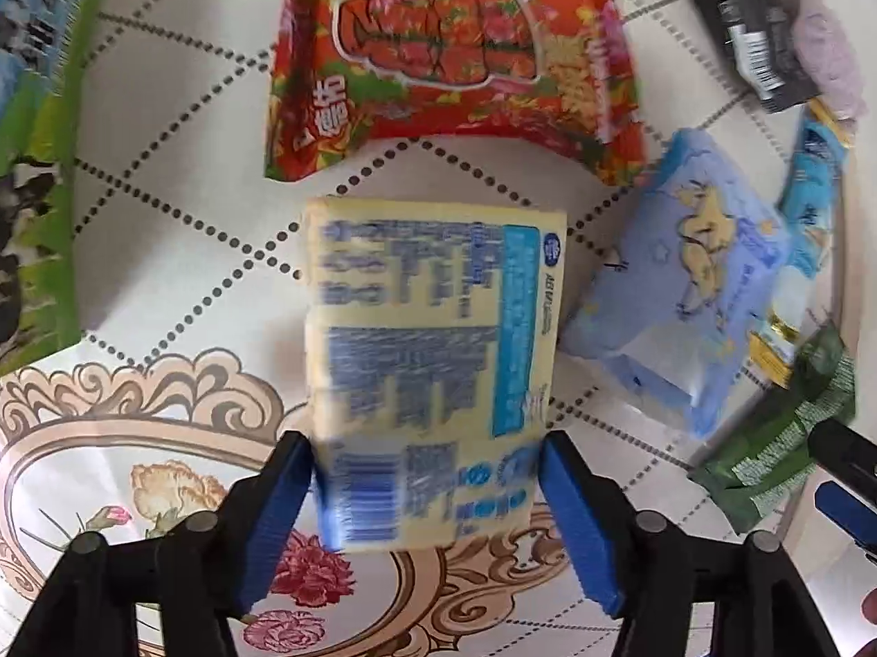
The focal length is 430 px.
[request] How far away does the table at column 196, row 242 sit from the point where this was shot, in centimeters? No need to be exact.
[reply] It's roughly 11 centimeters from the lens.
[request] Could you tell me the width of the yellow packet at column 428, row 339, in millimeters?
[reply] My estimate is 55 millimeters.
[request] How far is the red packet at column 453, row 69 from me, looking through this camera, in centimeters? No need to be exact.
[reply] Looks like 9 centimeters.
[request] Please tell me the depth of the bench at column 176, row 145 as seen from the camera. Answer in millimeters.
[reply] Roughly 106 millimeters from the viewpoint.
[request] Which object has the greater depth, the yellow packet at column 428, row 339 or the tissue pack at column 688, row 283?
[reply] The tissue pack is deeper.
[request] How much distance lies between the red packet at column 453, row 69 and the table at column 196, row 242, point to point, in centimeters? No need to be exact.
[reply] Roughly 9 centimeters.
